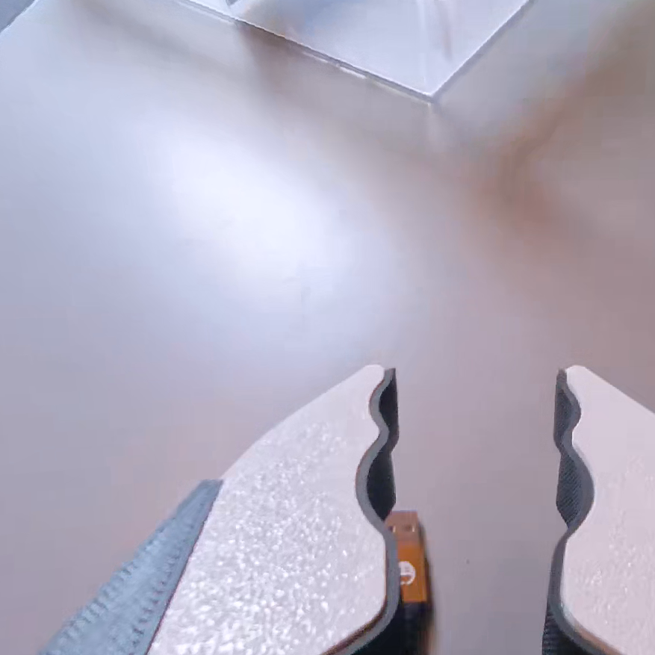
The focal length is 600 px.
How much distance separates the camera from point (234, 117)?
0.327 m

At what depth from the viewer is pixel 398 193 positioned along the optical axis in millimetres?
273

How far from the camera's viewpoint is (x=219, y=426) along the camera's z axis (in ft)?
0.748

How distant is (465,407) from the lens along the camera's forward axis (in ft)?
0.675

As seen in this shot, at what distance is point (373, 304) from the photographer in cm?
24.2

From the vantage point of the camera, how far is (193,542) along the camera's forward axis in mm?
85

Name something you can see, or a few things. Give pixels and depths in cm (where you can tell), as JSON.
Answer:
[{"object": "orange plug", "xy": [412, 560]}, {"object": "grey bench", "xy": [150, 320], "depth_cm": 26.4}]
